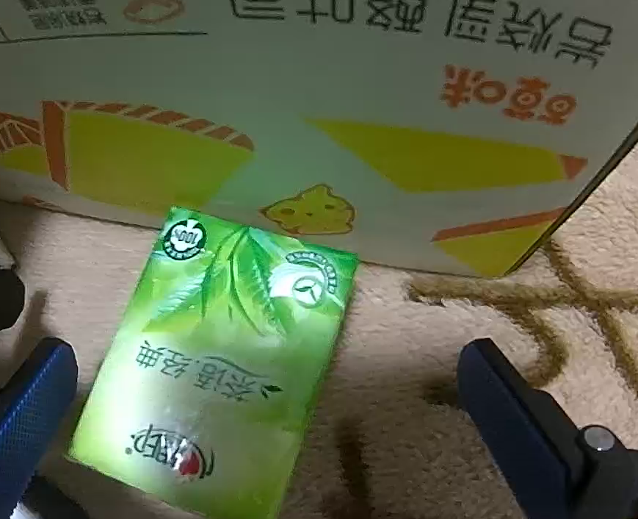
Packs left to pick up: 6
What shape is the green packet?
The green packet is rectangular.
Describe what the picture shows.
A green packet with leaves printed on it lies on a beige patterned fabric surface between two dark gripper fingers, next to a pale box with yellow and orange designs.
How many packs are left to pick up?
There are 6 packs left to pick up.
Can you tell how far the spot at pixel 534,417 is from the camera?
The image puts the spot at pixel 534,417 at a depth of 0.081 metres.
Going by depth from the camera, is the cardboard box at pixel 270,55 the nearer one relative to the green tissue pack at pixel 215,371? Reply YES or NO.
YES
Tell me the distance from the camera to the spot at pixel 230,482.
Relative to the camera, the spot at pixel 230,482 sits at a depth of 0.090 metres.
